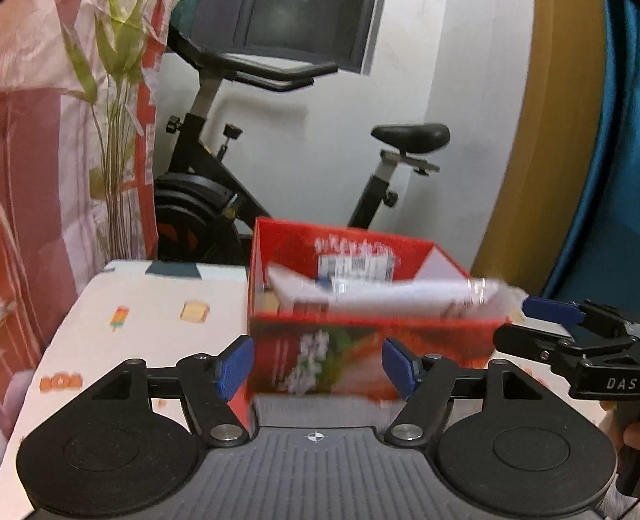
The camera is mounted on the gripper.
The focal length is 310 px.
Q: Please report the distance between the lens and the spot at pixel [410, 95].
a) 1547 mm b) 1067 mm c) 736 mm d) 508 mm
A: b
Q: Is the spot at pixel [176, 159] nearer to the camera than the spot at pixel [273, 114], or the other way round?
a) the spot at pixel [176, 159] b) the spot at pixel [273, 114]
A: a
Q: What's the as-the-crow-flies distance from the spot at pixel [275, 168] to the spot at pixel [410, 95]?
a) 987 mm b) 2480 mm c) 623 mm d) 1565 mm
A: c
